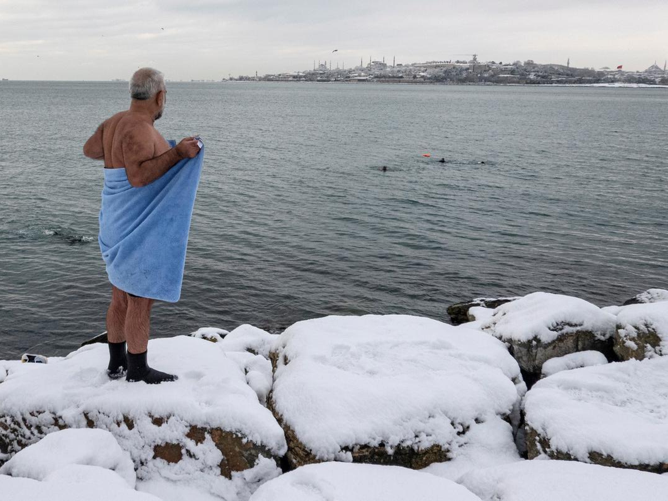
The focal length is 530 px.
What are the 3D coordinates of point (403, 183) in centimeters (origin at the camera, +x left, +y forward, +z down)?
(-408, 3048, -391)

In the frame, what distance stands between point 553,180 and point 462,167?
6346mm

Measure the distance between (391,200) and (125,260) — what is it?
22378mm

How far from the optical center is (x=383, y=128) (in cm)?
6390

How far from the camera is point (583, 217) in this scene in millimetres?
23370

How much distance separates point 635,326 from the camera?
7329 mm

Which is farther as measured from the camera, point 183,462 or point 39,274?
point 39,274

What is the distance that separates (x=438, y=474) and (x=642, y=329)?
422 centimetres

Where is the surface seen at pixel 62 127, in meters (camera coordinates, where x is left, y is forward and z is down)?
(31.20, 60.99, -14.21)

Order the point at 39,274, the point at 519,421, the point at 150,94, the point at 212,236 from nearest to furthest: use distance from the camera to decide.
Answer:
the point at 150,94 < the point at 519,421 < the point at 39,274 < the point at 212,236

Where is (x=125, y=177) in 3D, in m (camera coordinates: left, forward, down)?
(1.74, 4.41, -0.61)

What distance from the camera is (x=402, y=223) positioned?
2219 cm

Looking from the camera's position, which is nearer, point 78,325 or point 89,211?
point 78,325

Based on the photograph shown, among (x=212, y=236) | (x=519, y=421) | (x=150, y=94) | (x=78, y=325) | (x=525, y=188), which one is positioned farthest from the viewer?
(x=525, y=188)

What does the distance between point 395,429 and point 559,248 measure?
639 inches

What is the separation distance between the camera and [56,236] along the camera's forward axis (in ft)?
63.3

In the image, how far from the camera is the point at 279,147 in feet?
154

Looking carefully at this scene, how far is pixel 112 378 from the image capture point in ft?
16.9

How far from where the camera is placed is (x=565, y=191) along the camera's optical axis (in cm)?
2867

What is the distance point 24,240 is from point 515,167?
29.7 m

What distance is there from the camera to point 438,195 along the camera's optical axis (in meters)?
27.5

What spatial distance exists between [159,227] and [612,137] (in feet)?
206

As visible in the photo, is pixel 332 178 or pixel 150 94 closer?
pixel 150 94
